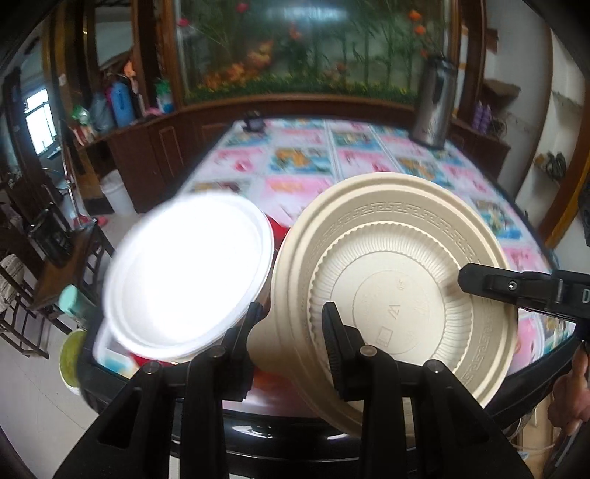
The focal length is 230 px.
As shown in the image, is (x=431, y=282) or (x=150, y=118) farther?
(x=150, y=118)

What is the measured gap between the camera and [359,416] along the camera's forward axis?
70 millimetres

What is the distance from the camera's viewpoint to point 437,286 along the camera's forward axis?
0.137m

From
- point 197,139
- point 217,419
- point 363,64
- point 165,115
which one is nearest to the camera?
point 217,419

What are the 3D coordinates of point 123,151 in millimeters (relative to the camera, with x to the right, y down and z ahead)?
(-1189, -687, 1163)

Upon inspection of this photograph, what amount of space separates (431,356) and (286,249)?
0.391 ft

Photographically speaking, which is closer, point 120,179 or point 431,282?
point 431,282

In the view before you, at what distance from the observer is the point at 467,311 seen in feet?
0.383

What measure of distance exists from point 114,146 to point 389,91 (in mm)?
1902

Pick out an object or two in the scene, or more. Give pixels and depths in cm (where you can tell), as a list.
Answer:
- table (302, 162): 44.3 cm
- white lidded tub (184, 272)

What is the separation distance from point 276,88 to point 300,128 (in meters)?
0.814

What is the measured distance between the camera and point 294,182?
0.390m

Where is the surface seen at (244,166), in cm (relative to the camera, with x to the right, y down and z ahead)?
(-9.9, -17.1, 44.0)

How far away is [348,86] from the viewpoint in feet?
3.583

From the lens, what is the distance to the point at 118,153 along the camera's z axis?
116.1 centimetres

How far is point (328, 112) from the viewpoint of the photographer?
1175mm

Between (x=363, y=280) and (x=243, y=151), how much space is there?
1.529 feet

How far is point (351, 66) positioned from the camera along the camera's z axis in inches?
39.86
